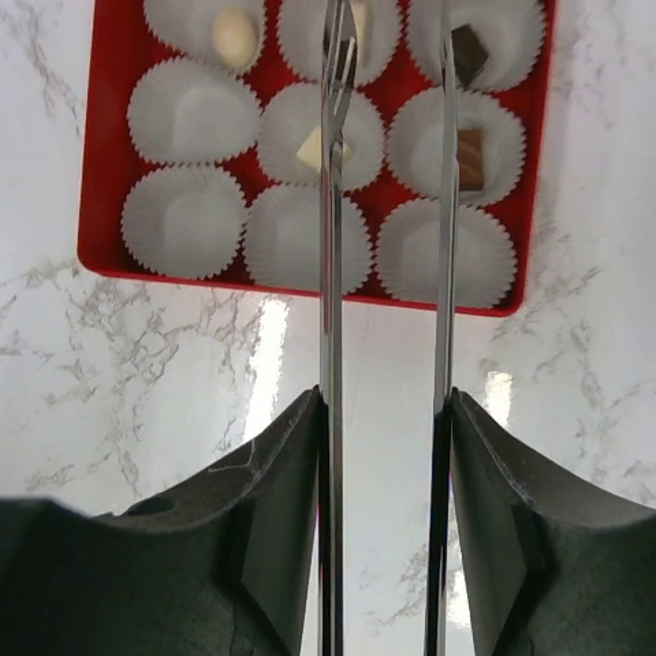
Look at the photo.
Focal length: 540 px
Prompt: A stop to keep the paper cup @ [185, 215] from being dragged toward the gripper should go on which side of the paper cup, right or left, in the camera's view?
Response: right

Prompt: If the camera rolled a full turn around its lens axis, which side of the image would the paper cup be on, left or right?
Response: left

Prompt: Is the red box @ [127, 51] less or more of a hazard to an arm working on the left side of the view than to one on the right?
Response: more

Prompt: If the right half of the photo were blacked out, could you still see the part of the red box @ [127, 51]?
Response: yes

